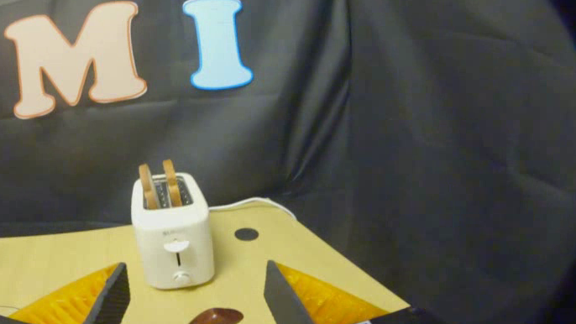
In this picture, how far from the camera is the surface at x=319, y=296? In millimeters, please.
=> About 111 mm.
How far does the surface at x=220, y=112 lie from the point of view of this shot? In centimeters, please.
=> About 70.8 cm.
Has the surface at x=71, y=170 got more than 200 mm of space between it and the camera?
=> Yes.
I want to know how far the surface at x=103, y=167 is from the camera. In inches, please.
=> About 23.7 in.
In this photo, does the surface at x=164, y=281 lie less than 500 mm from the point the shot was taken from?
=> Yes.
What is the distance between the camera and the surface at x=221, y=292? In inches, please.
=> About 16.5 in.
